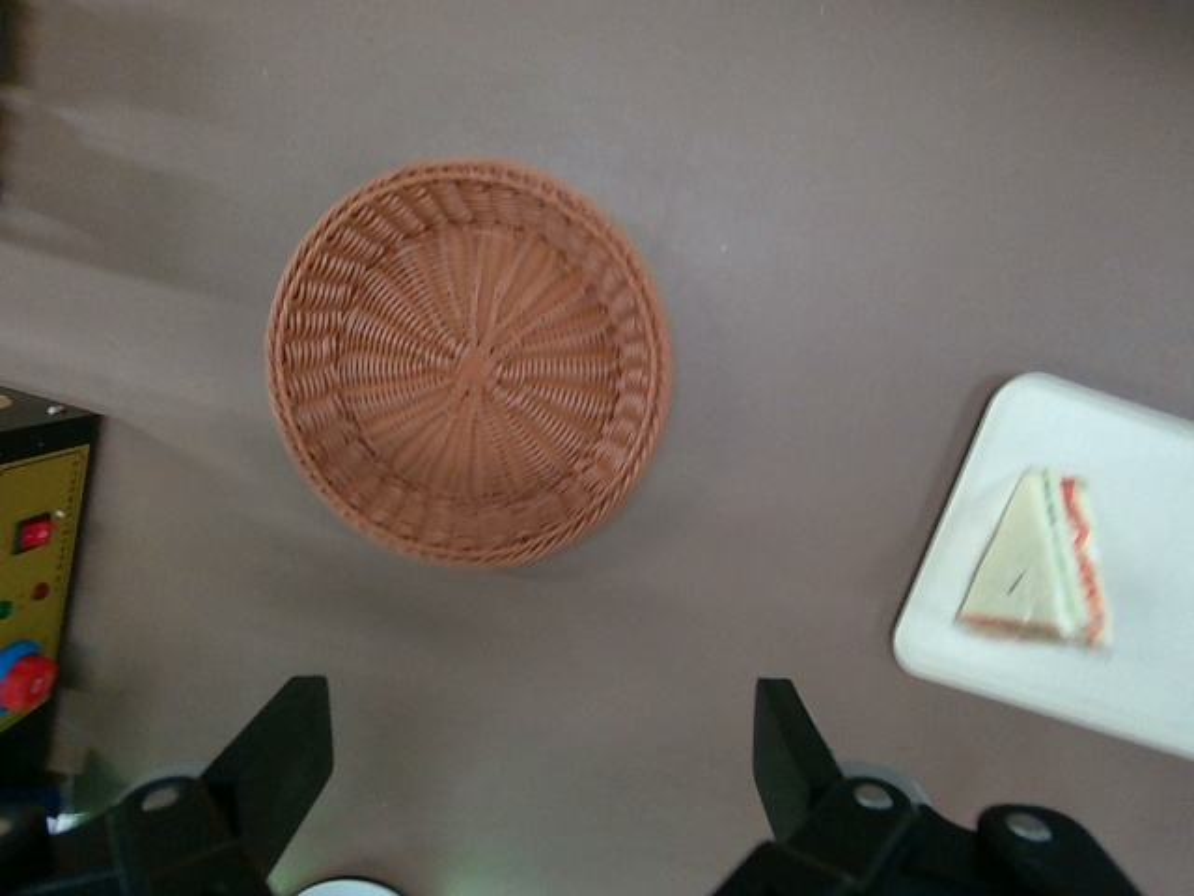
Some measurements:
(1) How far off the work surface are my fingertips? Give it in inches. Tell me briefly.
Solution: The tool tip's height over the work surface is 16.7 in.
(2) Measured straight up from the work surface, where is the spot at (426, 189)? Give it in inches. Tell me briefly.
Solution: Relative to the work surface, the height of the spot at (426, 189) is 1.8 in.
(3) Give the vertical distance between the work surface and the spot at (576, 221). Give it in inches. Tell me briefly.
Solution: Relative to the work surface, the height of the spot at (576, 221) is 2.1 in.
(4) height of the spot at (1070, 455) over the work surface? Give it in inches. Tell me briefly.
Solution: Relative to the work surface, the height of the spot at (1070, 455) is 0.0 in.
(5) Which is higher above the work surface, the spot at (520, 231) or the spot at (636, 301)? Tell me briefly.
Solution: The one that's higher is the spot at (636, 301).
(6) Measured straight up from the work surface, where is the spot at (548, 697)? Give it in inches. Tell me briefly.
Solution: The spot at (548, 697) is 0.0 in above the work surface.
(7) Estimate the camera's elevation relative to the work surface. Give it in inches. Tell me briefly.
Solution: The lens's height over the work surface is 22.7 in.
